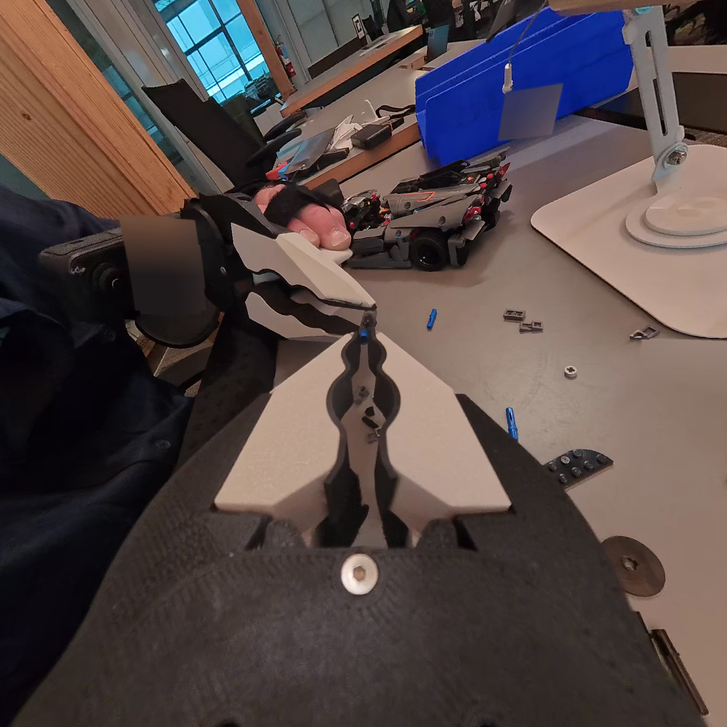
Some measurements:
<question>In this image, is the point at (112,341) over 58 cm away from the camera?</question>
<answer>No.</answer>
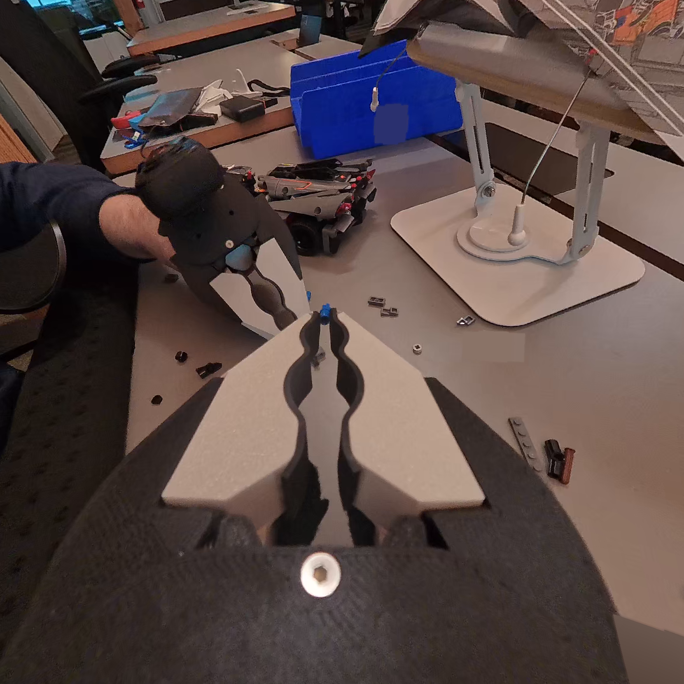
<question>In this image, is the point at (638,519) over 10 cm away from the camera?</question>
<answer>Yes.</answer>
